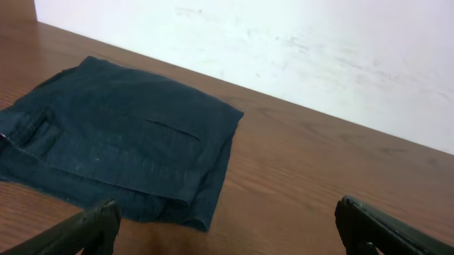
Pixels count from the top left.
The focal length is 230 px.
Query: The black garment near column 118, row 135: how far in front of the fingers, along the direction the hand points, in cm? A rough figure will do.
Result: about 17 cm
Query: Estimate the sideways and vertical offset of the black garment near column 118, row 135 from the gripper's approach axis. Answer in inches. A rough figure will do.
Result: left by 5 in, down by 2 in
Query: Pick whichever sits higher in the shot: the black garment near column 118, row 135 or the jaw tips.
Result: the black garment near column 118, row 135
